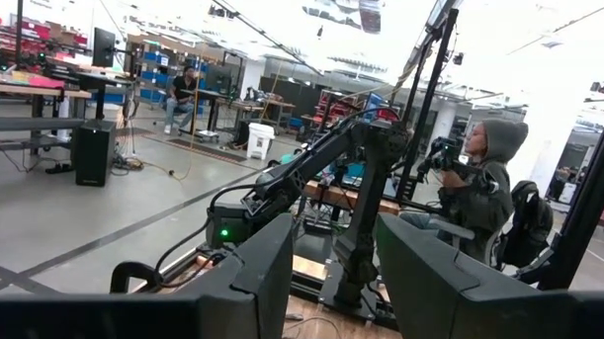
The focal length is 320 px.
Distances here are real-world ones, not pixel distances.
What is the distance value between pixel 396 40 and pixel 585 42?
8.161ft

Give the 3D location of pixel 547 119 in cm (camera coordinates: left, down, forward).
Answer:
(-342.6, -70.3, 435.9)

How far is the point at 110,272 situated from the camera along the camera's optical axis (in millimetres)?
2054

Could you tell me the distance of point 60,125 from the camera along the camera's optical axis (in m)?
3.292

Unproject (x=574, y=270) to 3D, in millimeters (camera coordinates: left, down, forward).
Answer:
(-507, 188, 575)

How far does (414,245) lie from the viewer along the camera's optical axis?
0.258 feet

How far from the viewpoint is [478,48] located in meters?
4.708

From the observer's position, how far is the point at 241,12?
5334mm

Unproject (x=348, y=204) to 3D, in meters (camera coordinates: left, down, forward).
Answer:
(-0.255, 0.190, 1.746)

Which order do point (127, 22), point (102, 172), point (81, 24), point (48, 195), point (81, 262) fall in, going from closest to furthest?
1. point (81, 262)
2. point (48, 195)
3. point (102, 172)
4. point (81, 24)
5. point (127, 22)

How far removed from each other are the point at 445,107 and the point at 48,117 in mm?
5166

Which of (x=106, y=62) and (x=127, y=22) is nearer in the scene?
(x=106, y=62)

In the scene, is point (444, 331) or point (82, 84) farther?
point (82, 84)

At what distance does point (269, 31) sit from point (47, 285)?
4.758 m

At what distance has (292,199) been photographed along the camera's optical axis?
57.3 cm

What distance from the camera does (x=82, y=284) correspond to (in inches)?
74.42

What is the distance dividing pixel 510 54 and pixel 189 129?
5.371 metres

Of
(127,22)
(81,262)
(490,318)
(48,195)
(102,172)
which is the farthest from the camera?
(127,22)

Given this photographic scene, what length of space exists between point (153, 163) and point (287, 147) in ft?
7.216

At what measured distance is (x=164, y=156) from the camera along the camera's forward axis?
15.890 feet

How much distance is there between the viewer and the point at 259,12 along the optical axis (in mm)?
5318

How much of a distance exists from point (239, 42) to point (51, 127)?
124.91 inches

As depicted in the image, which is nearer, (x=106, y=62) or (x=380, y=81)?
(x=106, y=62)
